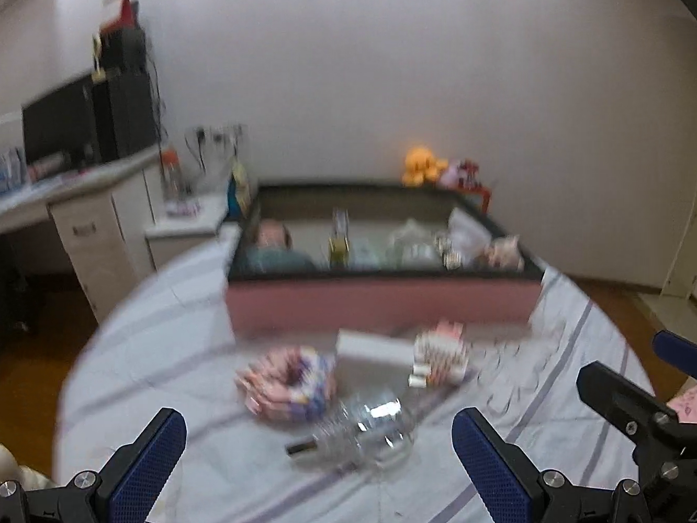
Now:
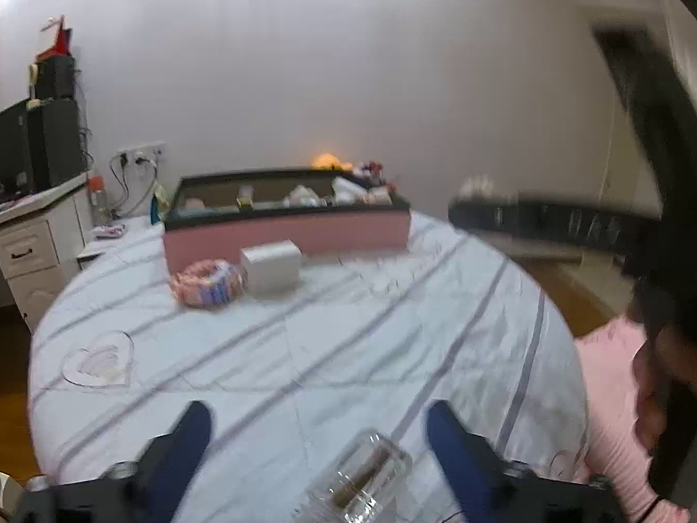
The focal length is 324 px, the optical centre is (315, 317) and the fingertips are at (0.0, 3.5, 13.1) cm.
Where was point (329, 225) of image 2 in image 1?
[443, 292]
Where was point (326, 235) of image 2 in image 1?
[438, 304]
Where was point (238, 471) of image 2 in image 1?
out of view
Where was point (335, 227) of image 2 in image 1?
[450, 295]
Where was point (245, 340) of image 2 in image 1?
[325, 491]
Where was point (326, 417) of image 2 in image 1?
out of view
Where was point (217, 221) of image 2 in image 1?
[304, 278]
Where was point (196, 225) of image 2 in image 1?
[275, 280]
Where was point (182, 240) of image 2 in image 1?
[255, 299]
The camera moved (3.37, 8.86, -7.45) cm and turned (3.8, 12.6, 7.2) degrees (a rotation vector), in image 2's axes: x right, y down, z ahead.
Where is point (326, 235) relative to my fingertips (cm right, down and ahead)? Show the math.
Same point in image 1: (438, 304)
Lens distortion: small
With the camera's turn undone = (438, 304) rotated by (-3.8, -12.6, -7.2) degrees = (361, 316)
Disparity in y = 316 - 235 = 81 px
Pixels from centre = 316 - 317 = -1 px
Depth = (focal length * move down - pixels from centre * move ahead) / disparity = (324 * 8.86 - (-1) * (-7.45)) / 81 = (2870.64 - 7.45) / 81 = 2863.19 / 81 = 35.3 cm
Right of the camera ≈ 1.2 cm
Down from the camera ≈ -9.1 cm
Offset = (right, down, depth) - fingertips = (1.2, -9.1, 35.3) - (0.0, 3.5, 13.1) = (1.2, -12.6, 22.2) cm
Between the fingers? no
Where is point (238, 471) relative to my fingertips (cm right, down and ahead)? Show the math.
Same point in image 1: out of view, so can't triangulate
Estimated depth ≈ 14.1 cm
Right of the camera ≈ -3.7 cm
Down from the camera ≈ 7.5 cm
Offset = (right, down, depth) - fingertips = (-3.7, 7.5, 14.1) - (0.0, 3.5, 13.1) = (-3.7, 4.0, 1.0) cm
Between the fingers? no
